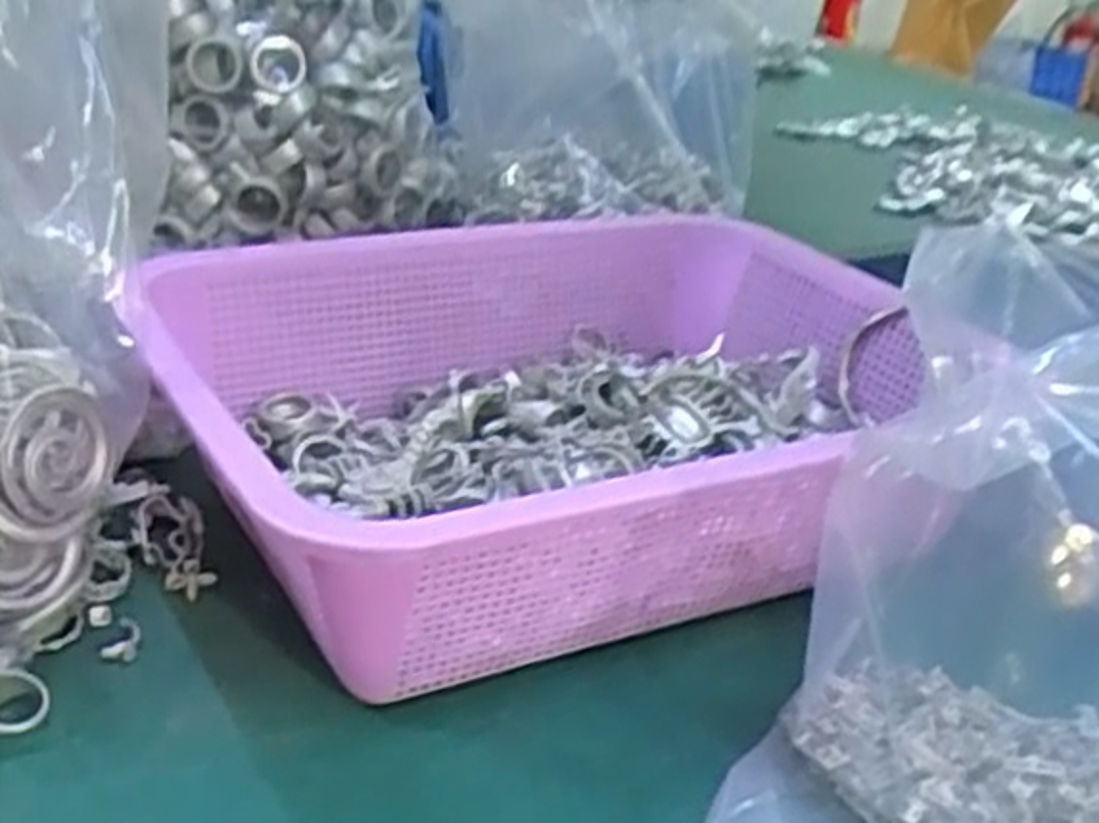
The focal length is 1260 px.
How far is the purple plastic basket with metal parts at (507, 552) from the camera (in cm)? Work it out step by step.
Opposite edges: (192, 441), (923, 370)
Actual size: about 27.8 cm
Apparent size = sqrt((923 - 192)^2 + (441 - 370)^2) = 734 px
Depth = focal length * actual size / apparent size = 1260 * 27.8 / 734 = 47.7 cm
